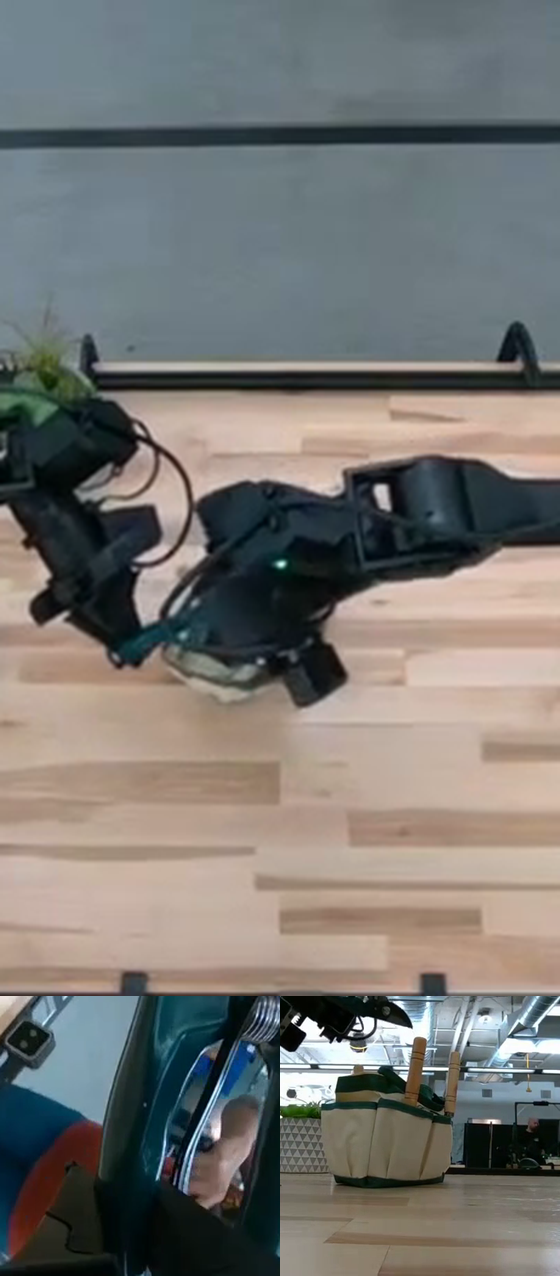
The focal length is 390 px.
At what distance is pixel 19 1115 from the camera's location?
83.8 cm

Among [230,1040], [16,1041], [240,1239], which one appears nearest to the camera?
[240,1239]

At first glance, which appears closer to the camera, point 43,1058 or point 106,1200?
point 106,1200

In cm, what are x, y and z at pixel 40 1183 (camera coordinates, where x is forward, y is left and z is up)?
(72.4, 18.7, -8.8)

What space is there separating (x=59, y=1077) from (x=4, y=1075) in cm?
247.2

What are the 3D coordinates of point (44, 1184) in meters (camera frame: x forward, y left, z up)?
(0.721, 0.179, -0.090)

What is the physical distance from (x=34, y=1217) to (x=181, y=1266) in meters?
0.68

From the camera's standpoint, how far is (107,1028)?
3.19m

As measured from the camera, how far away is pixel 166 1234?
80 millimetres

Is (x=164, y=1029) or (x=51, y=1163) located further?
(x=51, y=1163)

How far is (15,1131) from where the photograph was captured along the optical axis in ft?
2.65

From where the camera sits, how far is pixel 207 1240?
0.07m

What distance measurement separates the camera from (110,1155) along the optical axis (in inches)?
3.47

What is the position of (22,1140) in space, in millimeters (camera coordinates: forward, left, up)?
(789, 242, -10)

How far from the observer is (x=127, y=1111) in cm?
8.6

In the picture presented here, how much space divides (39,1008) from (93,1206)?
46.4 centimetres

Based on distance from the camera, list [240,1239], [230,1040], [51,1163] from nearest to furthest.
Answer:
1. [240,1239]
2. [230,1040]
3. [51,1163]

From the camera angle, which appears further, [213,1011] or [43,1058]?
[43,1058]

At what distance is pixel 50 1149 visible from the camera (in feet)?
2.51

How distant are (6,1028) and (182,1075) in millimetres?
413

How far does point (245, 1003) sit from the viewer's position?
0.09 meters

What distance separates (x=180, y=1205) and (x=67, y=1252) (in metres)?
0.03

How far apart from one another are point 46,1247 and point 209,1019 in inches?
2.34
